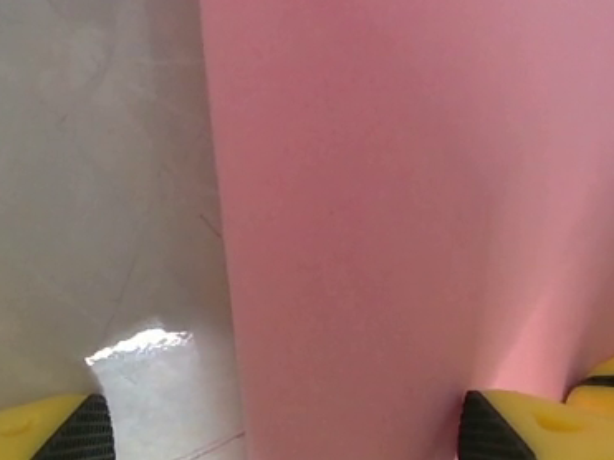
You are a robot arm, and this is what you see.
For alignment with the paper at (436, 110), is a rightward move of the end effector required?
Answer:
Yes
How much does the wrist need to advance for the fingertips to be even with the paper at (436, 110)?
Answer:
2.2 centimetres
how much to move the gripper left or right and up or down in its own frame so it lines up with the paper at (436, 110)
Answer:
Right: 2.3 centimetres, up: 3.9 centimetres
